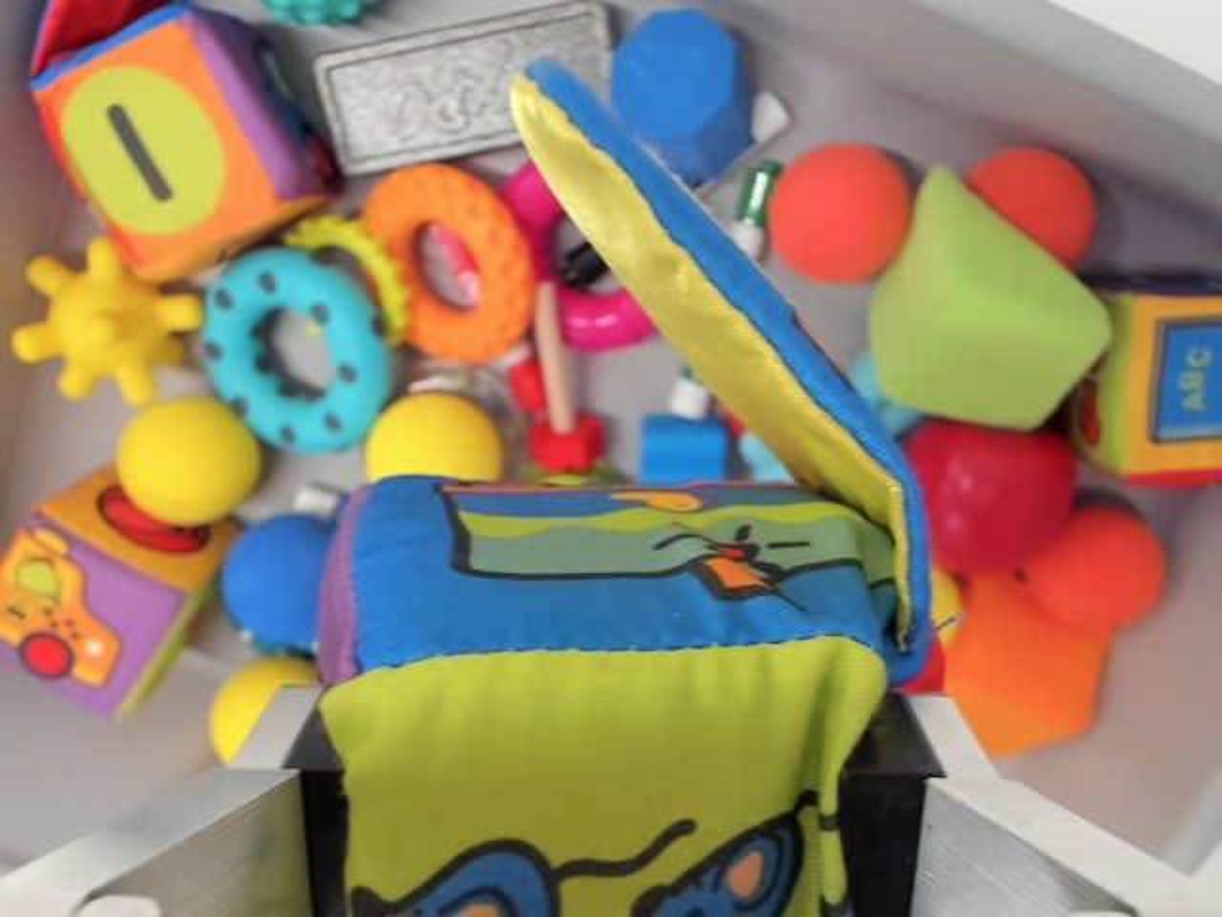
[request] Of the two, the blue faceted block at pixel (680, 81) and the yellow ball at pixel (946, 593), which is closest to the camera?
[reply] the blue faceted block
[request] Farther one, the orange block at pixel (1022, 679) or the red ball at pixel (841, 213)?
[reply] the orange block
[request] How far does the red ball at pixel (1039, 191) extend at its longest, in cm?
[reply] around 5.3 cm
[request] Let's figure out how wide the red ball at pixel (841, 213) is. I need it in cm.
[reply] around 5.9 cm
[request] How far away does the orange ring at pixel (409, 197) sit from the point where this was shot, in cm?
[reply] around 42.0 cm
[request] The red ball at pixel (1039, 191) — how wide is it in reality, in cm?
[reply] around 3.7 cm
